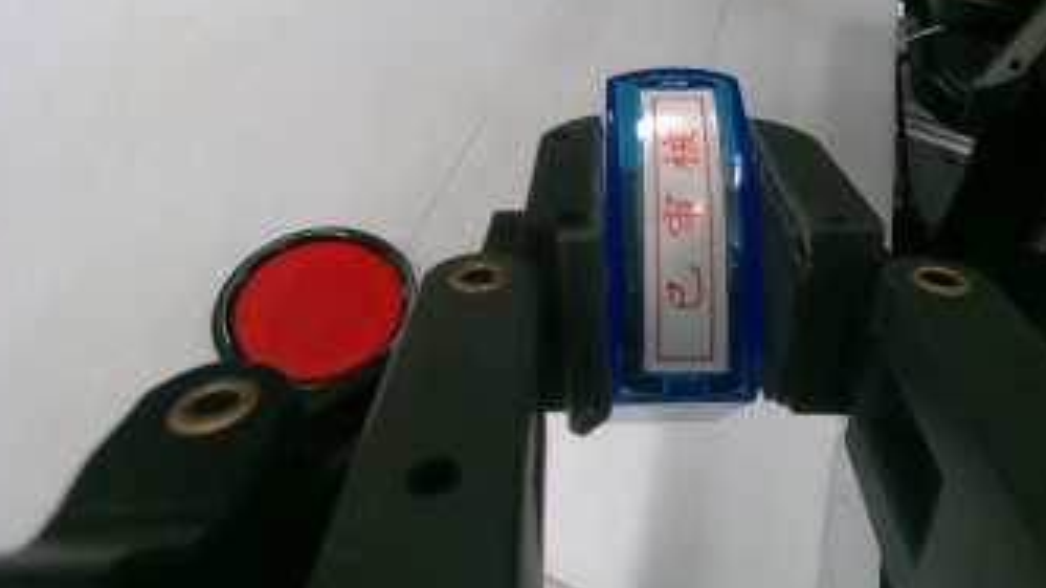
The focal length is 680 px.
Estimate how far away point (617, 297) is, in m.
0.10
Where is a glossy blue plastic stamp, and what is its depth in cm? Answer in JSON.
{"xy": [683, 196], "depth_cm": 10.3}
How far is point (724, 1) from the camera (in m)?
0.41
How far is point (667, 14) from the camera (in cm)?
39.2
